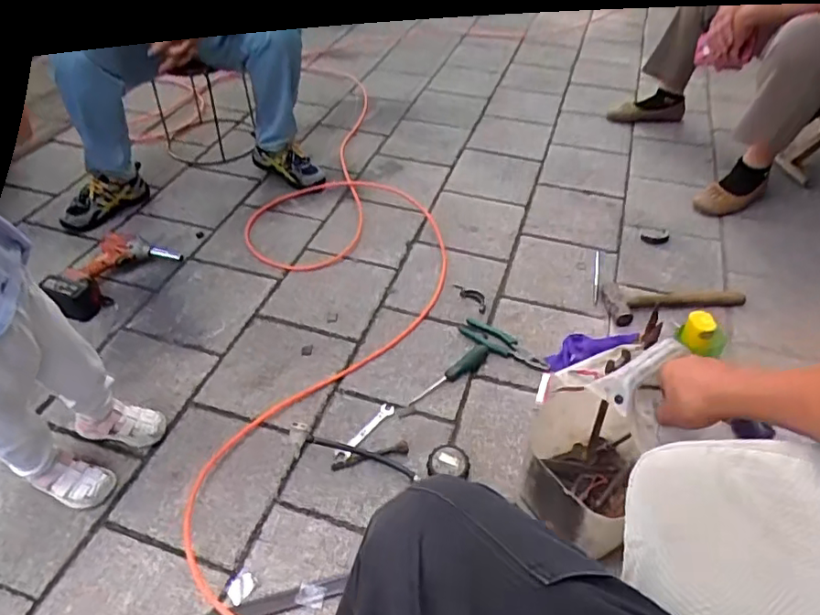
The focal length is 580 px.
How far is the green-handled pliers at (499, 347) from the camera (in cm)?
124.0
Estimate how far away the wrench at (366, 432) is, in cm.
106.0
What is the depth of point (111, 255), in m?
1.212
